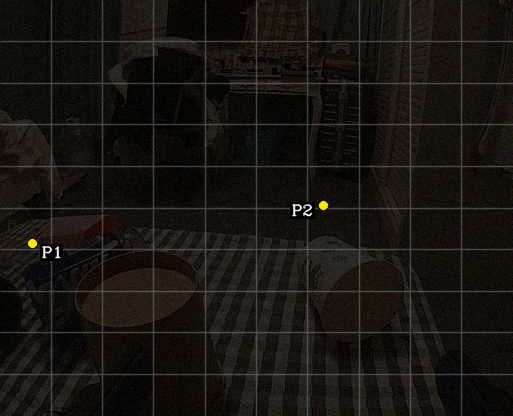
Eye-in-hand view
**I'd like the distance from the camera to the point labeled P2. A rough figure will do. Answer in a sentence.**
That's 1935 mm.

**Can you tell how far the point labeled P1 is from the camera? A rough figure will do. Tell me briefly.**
Somewhere near 402 mm.

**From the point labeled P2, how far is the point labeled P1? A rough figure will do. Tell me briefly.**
Looks like 1688 mm.

